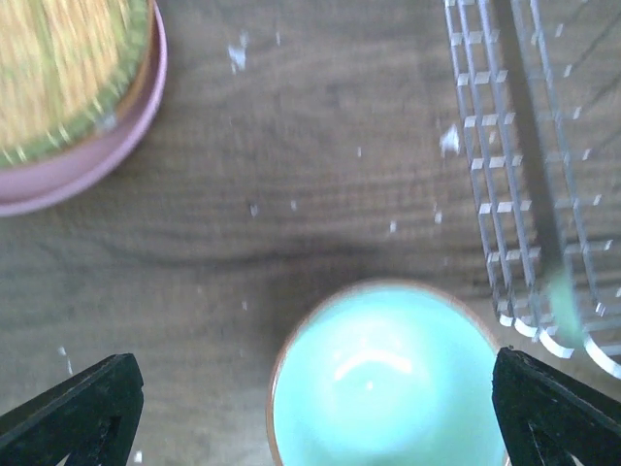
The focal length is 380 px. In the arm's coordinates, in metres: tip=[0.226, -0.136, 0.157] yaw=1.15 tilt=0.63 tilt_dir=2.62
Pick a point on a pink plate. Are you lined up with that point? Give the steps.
Pink plate: pixel (31, 188)
Spot straight below the gripper: (304, 342)
Error right in the picture ≈ -0.153 m
Error up in the picture ≈ 0.084 m
Picture right, in the arm's axes = (cos(yaw), sin(yaw)) = (cos(1.15), sin(1.15)) = (0.408, 0.913)
Picture up, in the arm's axes = (-sin(yaw), cos(yaw)) = (-0.913, 0.408)
Move = error right × picture right + error up × picture up = -0.153 × (0.408, 0.913) + 0.084 × (-0.913, 0.408) = (-0.139, -0.105) m
New position = tip + move = (0.226, -0.136) + (-0.139, -0.105) = (0.087, -0.241) m
Length of the move = √((-0.139)² + (-0.105)²) = 0.174 m
Lined up (within 0.02 m)? 0.174 ≥ 0.02, so no
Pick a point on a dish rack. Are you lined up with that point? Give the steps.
Dish rack: pixel (559, 70)
Spot straight below the gripper: (304, 342)
Error right in the picture ≈ 0.199 m
Error up in the picture ≈ 0.192 m
Picture right, in the arm's axes = (cos(yaw), sin(yaw)) = (cos(1.15), sin(1.15)) = (0.408, 0.913)
Picture up, in the arm's axes = (-sin(yaw), cos(yaw)) = (-0.913, 0.408)
Move = error right × picture right + error up × picture up = 0.199 × (0.408, 0.913) + 0.192 × (-0.913, 0.408) = (-0.094, 0.260) m
New position = tip + move = (0.226, -0.136) + (-0.094, 0.260) = (0.132, 0.124) m
Length of the move = √((-0.094)² + 0.260²) = 0.276 m
Lined up (within 0.02 m)? 0.276 ≥ 0.02, so no
